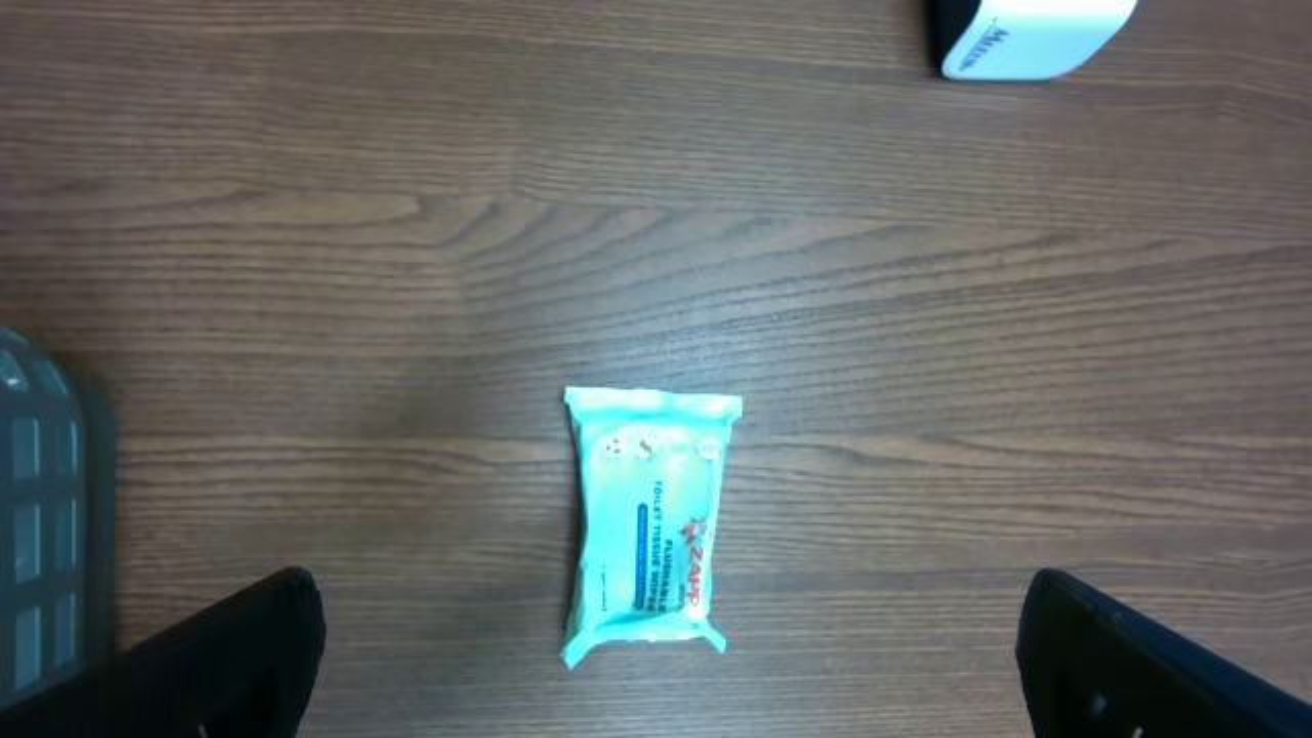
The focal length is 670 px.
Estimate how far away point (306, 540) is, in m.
0.315
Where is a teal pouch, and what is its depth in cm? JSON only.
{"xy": [648, 433], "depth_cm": 32.5}
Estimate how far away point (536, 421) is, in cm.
33.5
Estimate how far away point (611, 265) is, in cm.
34.8
